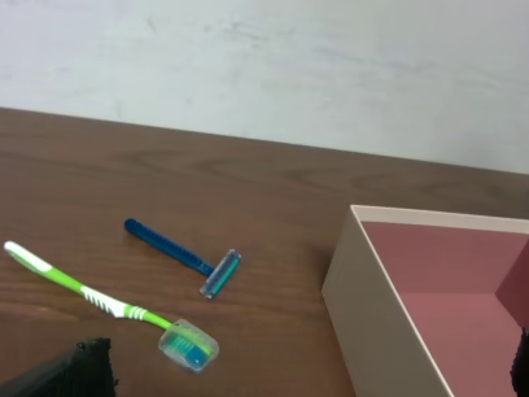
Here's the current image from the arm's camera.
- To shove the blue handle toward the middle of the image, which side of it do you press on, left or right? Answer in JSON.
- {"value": "left"}
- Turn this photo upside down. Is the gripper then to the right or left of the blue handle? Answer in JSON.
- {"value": "left"}
